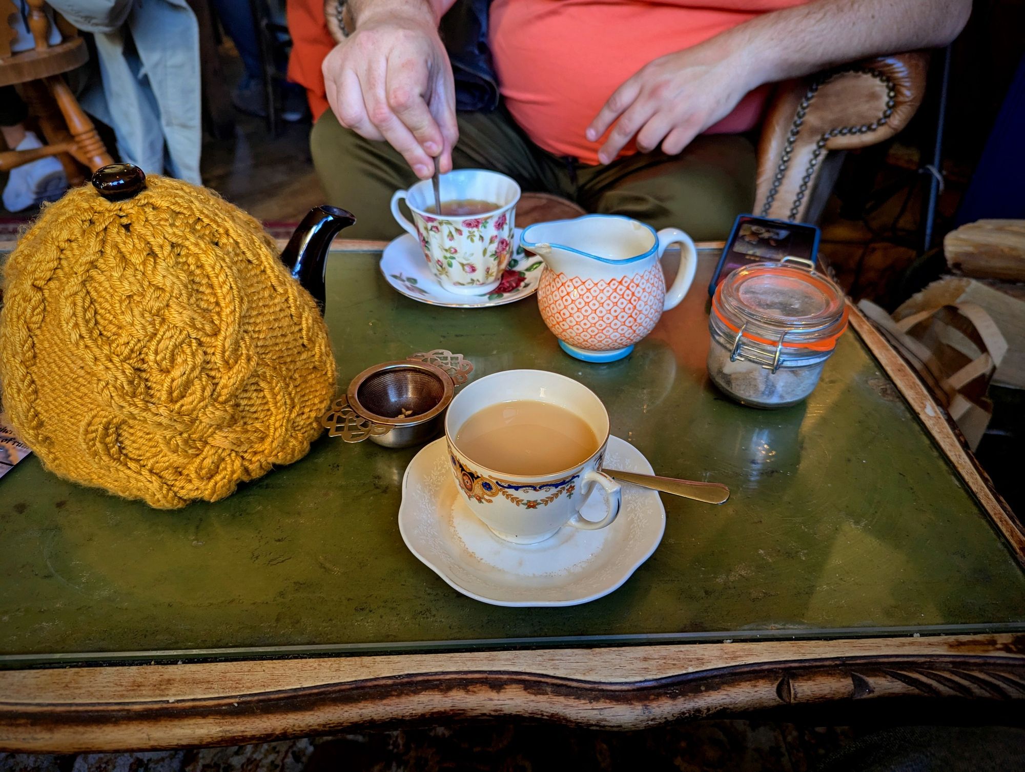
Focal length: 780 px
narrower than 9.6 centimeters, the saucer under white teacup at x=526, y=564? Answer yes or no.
No
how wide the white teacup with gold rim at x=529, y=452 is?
About 9 centimeters
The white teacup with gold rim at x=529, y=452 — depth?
About 42 centimeters
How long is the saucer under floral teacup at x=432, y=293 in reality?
About 13 centimeters
